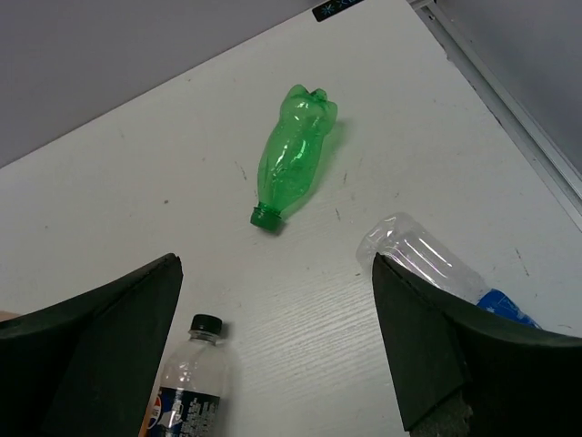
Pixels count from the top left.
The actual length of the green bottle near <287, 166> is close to 158 millimetres.
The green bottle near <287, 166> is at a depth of 378 millimetres.
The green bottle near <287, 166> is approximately 60 millimetres in width.
